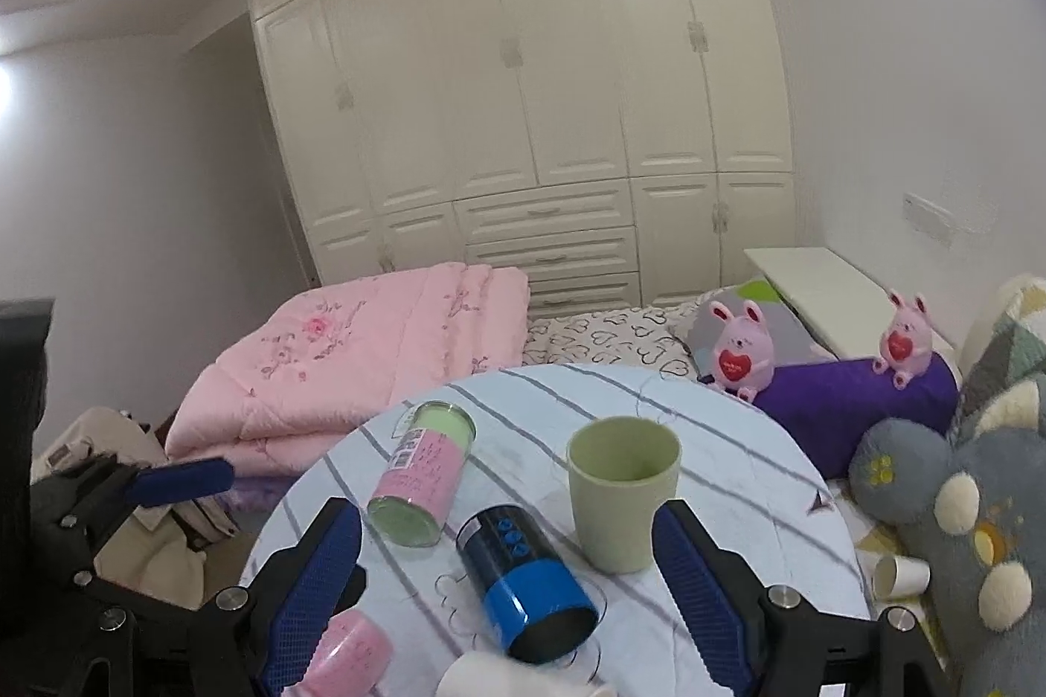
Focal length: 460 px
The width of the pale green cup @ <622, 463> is seven centimetres.
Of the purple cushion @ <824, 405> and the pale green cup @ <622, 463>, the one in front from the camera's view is the pale green cup.
